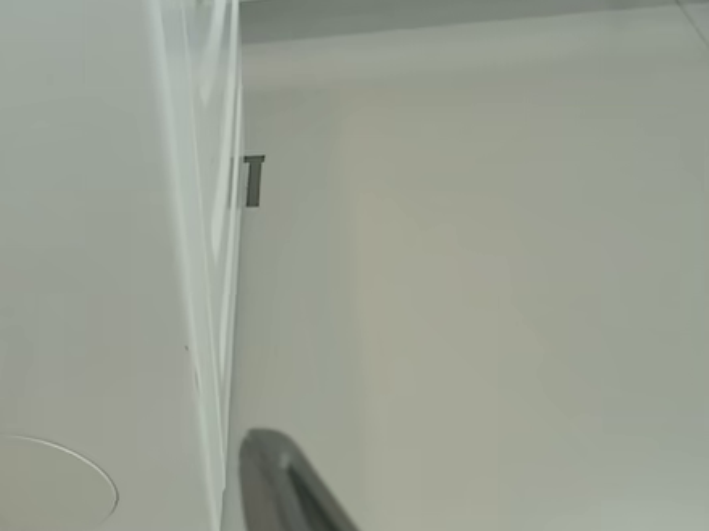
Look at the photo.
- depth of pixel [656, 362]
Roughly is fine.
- 63 cm
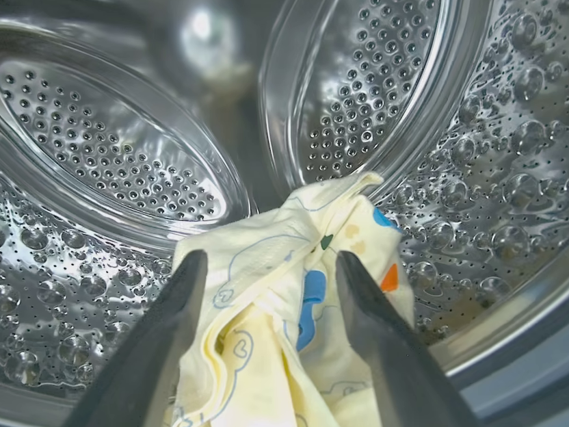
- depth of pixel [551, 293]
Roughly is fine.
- 13 cm
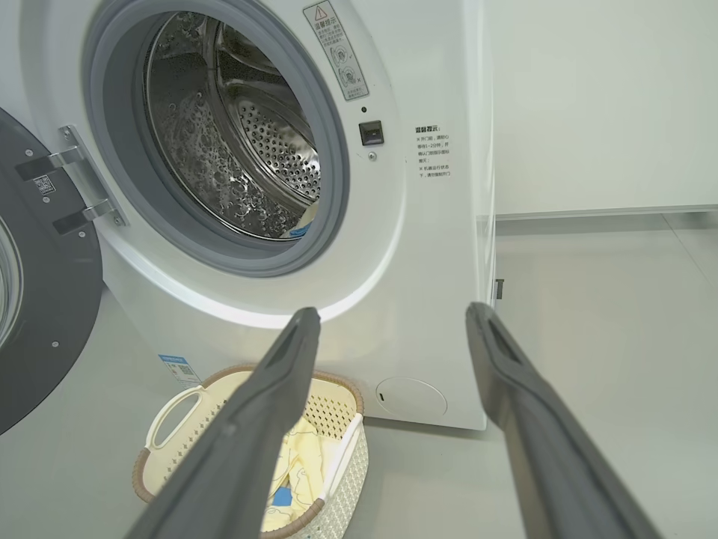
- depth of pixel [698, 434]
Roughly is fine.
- 48 cm
